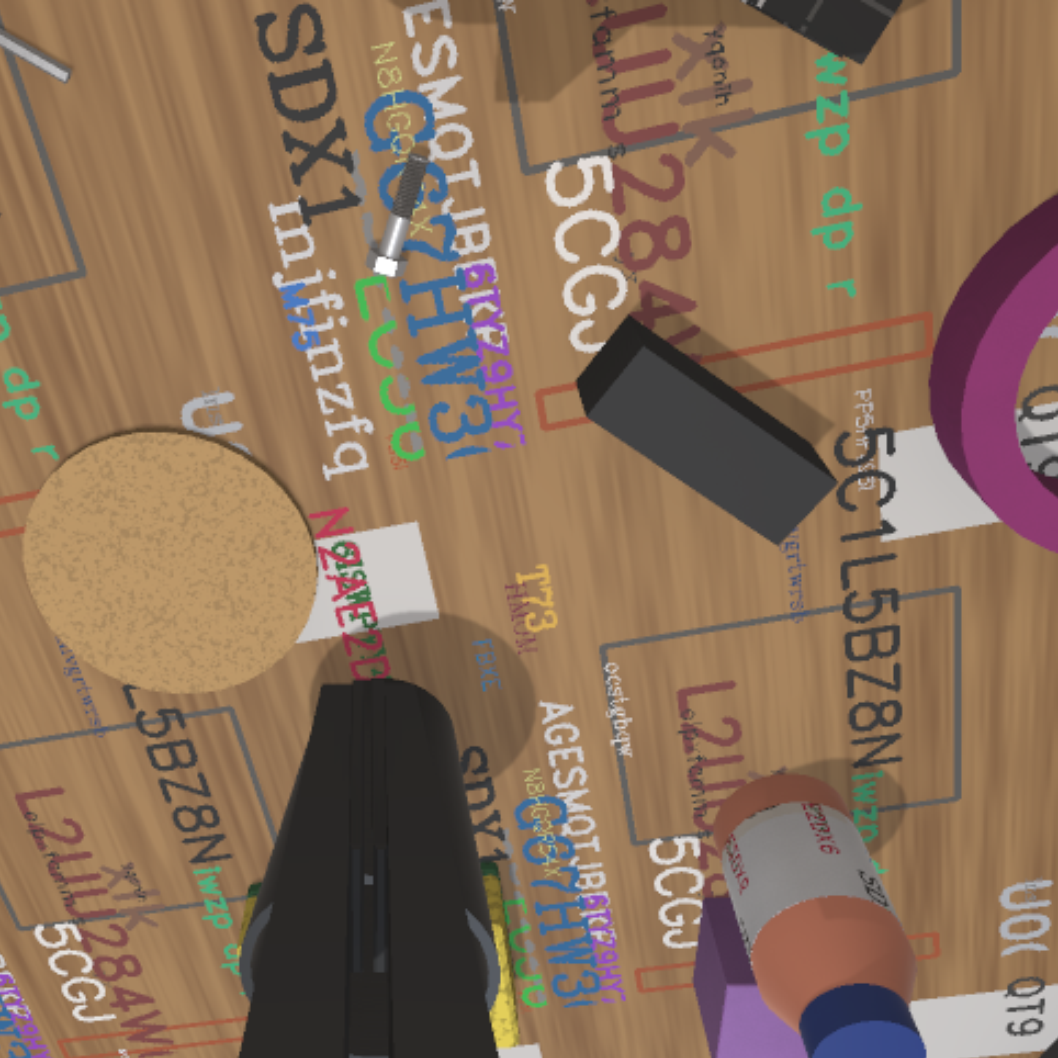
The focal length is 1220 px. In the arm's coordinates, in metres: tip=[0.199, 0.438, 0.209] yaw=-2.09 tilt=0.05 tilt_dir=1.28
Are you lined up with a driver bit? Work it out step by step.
Driver bit: at (9, 42)
Going straight down, the gripper lands at: (403, 289)
Gap right in the image: about -0.100 m
Gap up in the image: about 0.062 m
Image right, in the arm's axes = (cos(yaw), sin(yaw)) = (cos(-2.09), sin(-2.09)) = (-0.496, -0.868)
Image up, in the arm's axes = (-sin(yaw), cos(yaw)) = (0.868, -0.496)
Move = gap right * image right + gap up * image up = -0.100 * (-0.496, -0.868) + 0.062 * (0.868, -0.496) = (0.103, 0.056) m
Target = tip + move = (0.199, 0.438) + (0.103, 0.056) = (0.302, 0.494) m
Distance to move = sqrt(0.103^2 + 0.056^2) = 0.117 m
Lined up (within 0.02 m)? 0.117 >= 0.02, so no
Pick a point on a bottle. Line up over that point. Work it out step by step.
Bottle: at (822, 931)
Going straight down, the gripper lands at: (403, 289)
Gap right in the image: about 0.122 m
Gap up in the image: about -0.163 m
Image right, in the arm's axes = (cos(yaw), sin(yaw)) = (cos(-2.09), sin(-2.09)) = (-0.496, -0.868)
Image up, in the arm's axes = (-sin(yaw), cos(yaw)) = (0.868, -0.496)
Move = gap right * image right + gap up * image up = 0.122 * (-0.496, -0.868) + (-0.163) * (0.868, -0.496) = (-0.202, -0.025) m
Target = tip + move = (0.199, 0.438) + (-0.202, -0.025) = (-0.003, 0.413) m
Distance to move = sqrt((-0.202)^2 + (-0.025)^2) = 0.204 m
Lined up already (within 0.02 m)? 0.204 >= 0.02, so no
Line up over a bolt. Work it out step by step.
Bolt: at (398, 220)
Going straight down, the gripper lands at: (403, 289)
Gap right in the image: about -0.002 m
Gap up in the image: about 0.020 m
Image right, in the arm's axes = (cos(yaw), sin(yaw)) = (cos(-2.09), sin(-2.09)) = (-0.496, -0.868)
Image up, in the arm's axes = (-sin(yaw), cos(yaw)) = (0.868, -0.496)
Move = gap right * image right + gap up * image up = -0.002 * (-0.496, -0.868) + 0.020 * (0.868, -0.496) = (0.018, -0.008) m
Target = tip + move = (0.199, 0.438) + (0.018, -0.008) = (0.217, 0.430) m
Distance to move = sqrt(0.018^2 + (-0.008)^2) = 0.01970 m
Lined up already (within 0.02 m)? 0.01970 < 0.02, so yes
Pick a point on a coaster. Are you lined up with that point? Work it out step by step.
Coaster: at (170, 560)
Going straight down, the gripper lands at: (403, 289)
Gap right in the image: about -0.071 m
Gap up in the image: about -0.084 m
Image right, in the arm's axes = (cos(yaw), sin(yaw)) = (cos(-2.09), sin(-2.09)) = (-0.496, -0.868)
Image up, in the arm's axes = (-sin(yaw), cos(yaw)) = (0.868, -0.496)
Move = gap right * image right + gap up * image up = -0.071 * (-0.496, -0.868) + (-0.084) * (0.868, -0.496) = (-0.038, 0.103) m
Target = tip + move = (0.199, 0.438) + (-0.038, 0.103) = (0.161, 0.541) m
Distance to move = sqrt((-0.038)^2 + 0.103^2) = 0.110 m
Lined up (within 0.02 m)? 0.110 >= 0.02, so no
